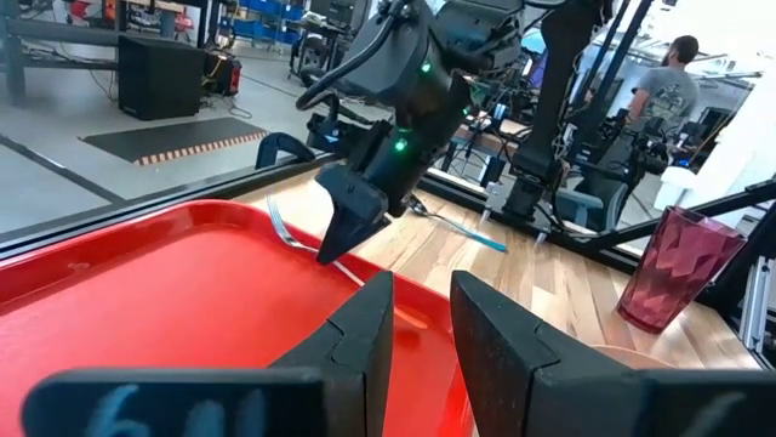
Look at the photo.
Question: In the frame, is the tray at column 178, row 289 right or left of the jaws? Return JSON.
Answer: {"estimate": "left"}

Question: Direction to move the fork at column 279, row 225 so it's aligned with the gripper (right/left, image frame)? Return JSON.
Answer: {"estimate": "right"}

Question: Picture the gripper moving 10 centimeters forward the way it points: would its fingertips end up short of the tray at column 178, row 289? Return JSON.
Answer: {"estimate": true}

